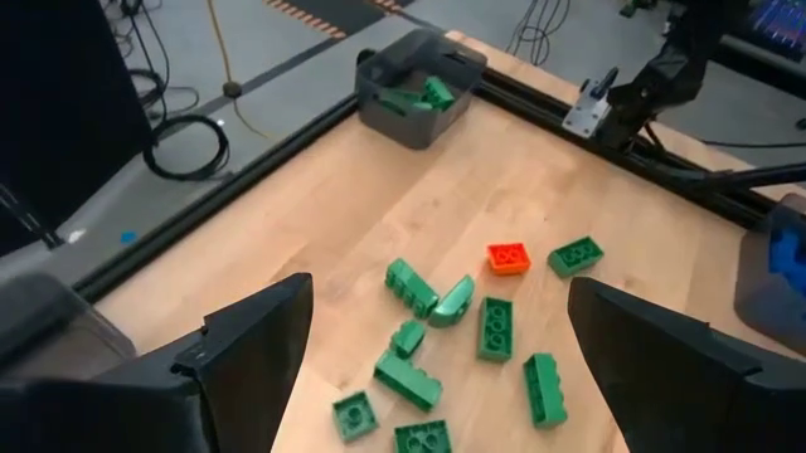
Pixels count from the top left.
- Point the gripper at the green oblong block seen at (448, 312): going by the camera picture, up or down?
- Needs to go down.
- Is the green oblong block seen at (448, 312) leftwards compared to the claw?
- no
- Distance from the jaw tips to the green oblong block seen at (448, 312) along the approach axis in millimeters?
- Around 274 mm forward.
